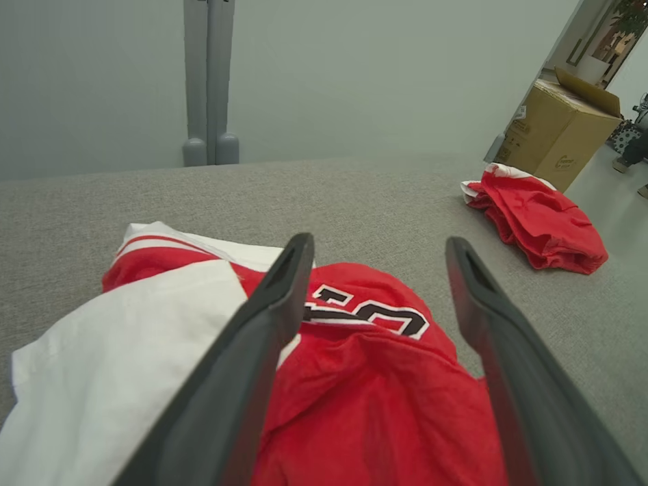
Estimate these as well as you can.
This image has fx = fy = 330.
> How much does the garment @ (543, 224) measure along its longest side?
Roughly 167 millimeters.
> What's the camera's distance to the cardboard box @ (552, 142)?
Somewhere near 999 millimeters.
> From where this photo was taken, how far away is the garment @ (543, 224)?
The garment @ (543, 224) sits about 339 millimeters away.
